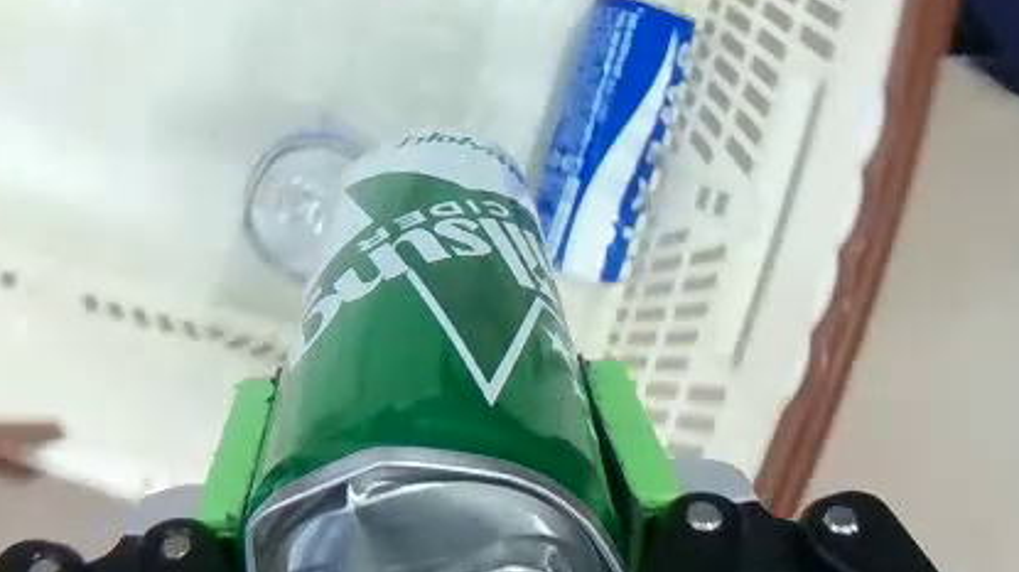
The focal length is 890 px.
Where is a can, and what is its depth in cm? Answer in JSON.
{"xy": [433, 551], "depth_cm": 10.3}
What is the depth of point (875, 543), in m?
0.10
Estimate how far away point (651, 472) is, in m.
0.12
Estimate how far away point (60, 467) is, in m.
0.24
